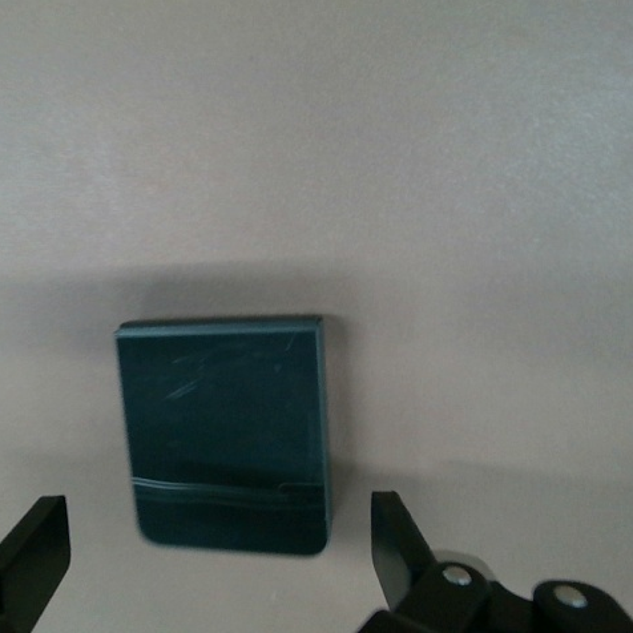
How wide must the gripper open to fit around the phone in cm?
7 cm.
